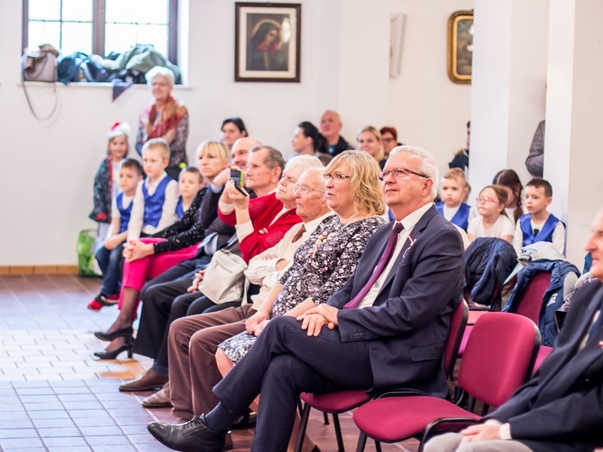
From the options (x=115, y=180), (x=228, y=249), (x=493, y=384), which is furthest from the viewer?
(x=115, y=180)

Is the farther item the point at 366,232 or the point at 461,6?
the point at 461,6

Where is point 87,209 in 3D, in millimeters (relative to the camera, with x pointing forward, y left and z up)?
(9689, 2105, 164)

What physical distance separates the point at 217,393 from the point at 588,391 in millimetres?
1425

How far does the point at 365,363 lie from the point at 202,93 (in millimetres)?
6800

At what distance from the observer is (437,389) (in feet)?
11.1

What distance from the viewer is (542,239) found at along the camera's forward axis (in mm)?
5554

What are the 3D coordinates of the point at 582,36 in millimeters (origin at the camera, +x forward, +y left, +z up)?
(5525, -1567, 1056)

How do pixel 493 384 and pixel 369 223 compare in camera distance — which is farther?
pixel 369 223

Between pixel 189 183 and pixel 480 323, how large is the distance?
11.3ft

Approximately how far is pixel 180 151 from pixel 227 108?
34.4 inches

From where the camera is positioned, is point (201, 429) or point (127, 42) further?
point (127, 42)

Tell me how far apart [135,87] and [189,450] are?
6526 millimetres

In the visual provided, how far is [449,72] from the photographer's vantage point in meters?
10.4

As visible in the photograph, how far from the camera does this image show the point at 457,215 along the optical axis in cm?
668

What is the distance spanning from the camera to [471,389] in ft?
10.7

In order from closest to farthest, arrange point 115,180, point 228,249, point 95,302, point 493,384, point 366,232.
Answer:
1. point 493,384
2. point 366,232
3. point 228,249
4. point 95,302
5. point 115,180

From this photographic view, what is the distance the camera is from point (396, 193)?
3537mm

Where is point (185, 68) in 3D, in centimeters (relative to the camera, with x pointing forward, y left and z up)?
(986, 116, 158)

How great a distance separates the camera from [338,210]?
3924 mm

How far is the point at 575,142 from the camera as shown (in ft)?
18.3

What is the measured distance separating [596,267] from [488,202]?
3492mm

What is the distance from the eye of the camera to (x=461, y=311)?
335cm
